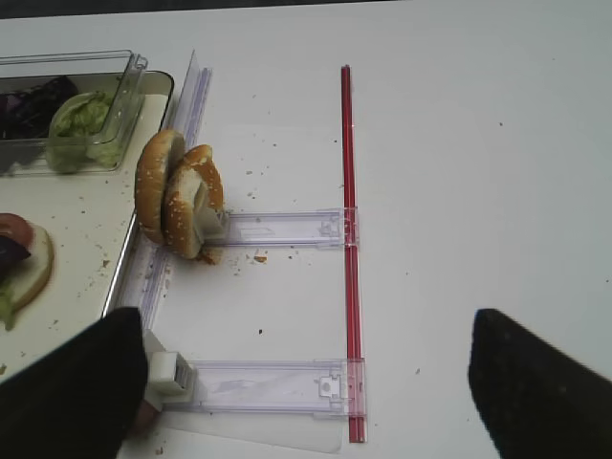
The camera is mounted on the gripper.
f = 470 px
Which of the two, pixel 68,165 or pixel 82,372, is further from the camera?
It would be pixel 68,165.
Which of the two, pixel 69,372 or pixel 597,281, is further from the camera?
It would be pixel 597,281.
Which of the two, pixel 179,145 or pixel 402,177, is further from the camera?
It would be pixel 402,177.
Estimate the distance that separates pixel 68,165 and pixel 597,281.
Approximately 48.3 centimetres.
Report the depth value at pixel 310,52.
Close to 56.7 centimetres.
